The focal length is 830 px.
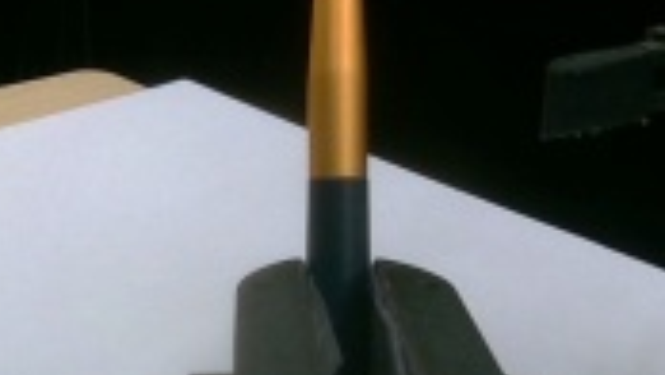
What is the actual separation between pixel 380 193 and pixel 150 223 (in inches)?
6.58

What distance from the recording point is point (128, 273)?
16.27 inches

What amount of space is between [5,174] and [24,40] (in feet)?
3.464

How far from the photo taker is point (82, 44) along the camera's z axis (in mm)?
1549

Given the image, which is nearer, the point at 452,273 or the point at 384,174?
the point at 452,273

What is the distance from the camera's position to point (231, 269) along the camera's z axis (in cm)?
43.7

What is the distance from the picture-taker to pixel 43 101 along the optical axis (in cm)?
64.7

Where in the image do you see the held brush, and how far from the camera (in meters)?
[334, 51], 0.088 meters

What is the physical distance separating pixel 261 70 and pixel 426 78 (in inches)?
11.38

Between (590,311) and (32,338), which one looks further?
(590,311)

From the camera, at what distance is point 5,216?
0.437 metres

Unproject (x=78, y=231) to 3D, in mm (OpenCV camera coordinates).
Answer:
(-138, 24, 440)

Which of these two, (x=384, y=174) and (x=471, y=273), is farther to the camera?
(x=384, y=174)

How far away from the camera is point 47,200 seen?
0.464m

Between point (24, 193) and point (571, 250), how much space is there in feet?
1.109

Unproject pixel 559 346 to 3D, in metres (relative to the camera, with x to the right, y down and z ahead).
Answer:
(0.117, 0.083, 0.436)

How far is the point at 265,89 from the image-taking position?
1292 mm

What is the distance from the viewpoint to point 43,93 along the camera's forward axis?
2.161ft
